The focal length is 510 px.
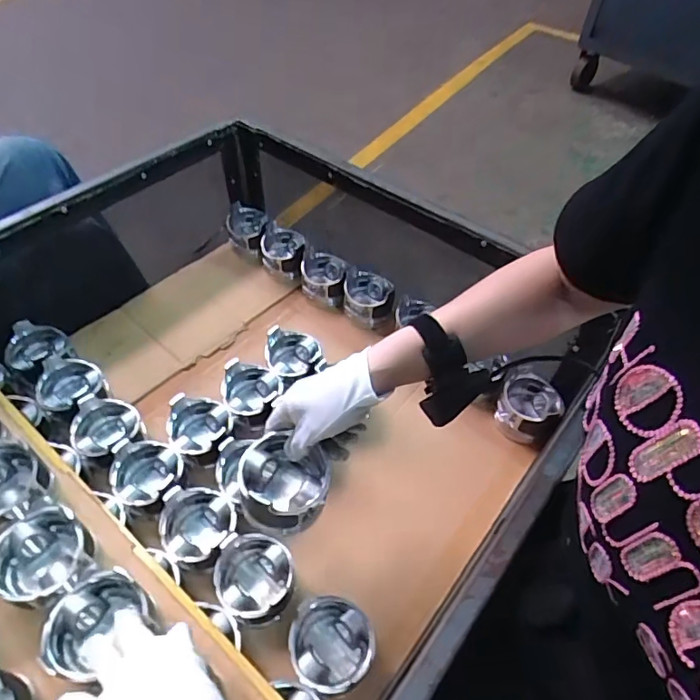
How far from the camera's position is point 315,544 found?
2.051 feet

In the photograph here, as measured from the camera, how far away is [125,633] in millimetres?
413

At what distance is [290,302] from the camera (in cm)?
92.7

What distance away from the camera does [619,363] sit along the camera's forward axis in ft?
0.896

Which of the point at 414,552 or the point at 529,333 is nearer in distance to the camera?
the point at 529,333

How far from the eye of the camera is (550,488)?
1.499 ft

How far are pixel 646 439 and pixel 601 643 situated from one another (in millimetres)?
240

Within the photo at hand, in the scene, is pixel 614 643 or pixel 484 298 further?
pixel 484 298

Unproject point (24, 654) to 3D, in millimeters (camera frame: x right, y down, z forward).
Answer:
(-321, 300, 499)

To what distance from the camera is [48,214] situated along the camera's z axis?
730 millimetres

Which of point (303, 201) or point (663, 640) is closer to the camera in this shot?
point (663, 640)

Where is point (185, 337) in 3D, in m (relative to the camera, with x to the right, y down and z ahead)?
(-0.276, -0.021, 0.851)

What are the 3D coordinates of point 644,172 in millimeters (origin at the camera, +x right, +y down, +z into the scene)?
(160, -96, 276)

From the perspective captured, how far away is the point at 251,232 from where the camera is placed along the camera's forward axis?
1.021m

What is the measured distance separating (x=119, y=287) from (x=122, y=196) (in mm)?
178

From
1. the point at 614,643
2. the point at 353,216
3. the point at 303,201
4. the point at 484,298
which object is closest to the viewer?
the point at 614,643

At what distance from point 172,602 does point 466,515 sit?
37.6 centimetres

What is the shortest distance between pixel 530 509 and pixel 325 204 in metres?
1.517

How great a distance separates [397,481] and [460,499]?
3.46 inches

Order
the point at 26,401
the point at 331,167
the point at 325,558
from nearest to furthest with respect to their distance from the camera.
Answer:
1. the point at 325,558
2. the point at 26,401
3. the point at 331,167

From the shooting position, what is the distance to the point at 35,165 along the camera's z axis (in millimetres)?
891

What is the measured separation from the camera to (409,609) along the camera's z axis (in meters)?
0.609

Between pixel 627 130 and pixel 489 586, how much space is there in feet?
8.492
